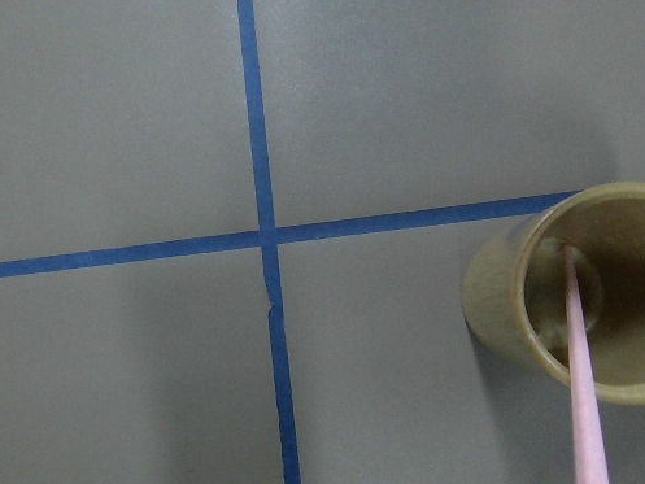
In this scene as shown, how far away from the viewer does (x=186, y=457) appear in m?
0.36

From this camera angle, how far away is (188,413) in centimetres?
36.5

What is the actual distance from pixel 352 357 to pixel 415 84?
0.17 meters

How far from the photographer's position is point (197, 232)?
373 millimetres

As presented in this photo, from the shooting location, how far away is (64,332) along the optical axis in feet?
1.23

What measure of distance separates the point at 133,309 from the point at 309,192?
0.13 metres

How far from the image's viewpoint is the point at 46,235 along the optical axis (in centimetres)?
38.1

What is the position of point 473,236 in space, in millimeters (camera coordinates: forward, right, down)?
(361, 89, -3)

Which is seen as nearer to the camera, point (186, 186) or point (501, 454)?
point (501, 454)

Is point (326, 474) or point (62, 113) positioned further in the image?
point (62, 113)

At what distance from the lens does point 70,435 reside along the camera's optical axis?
1.214 feet

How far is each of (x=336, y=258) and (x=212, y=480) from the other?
0.514 feet

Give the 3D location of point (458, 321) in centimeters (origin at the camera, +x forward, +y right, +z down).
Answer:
(35.8, 8.0, 4.7)

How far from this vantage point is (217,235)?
37.2 cm

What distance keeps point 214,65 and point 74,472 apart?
274 millimetres

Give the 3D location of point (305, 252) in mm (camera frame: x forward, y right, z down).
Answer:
(367, -10, 6)

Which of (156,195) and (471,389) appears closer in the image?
(471,389)

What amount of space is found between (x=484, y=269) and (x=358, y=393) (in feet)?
0.37

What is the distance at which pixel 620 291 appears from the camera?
0.33 m

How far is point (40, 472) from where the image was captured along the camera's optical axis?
1.212ft

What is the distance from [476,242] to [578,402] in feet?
0.53
